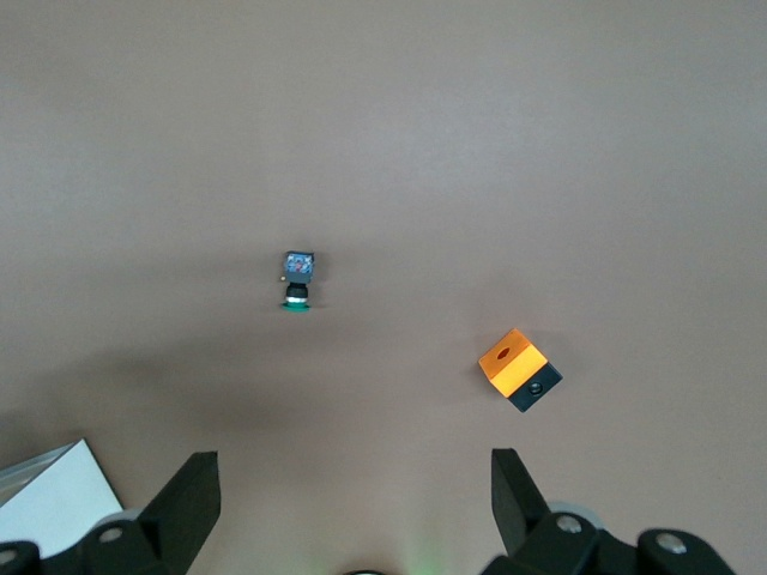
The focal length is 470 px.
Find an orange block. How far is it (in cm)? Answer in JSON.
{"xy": [512, 359], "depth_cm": 59.4}
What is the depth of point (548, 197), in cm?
62.1
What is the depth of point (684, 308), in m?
0.656
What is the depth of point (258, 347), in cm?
65.9
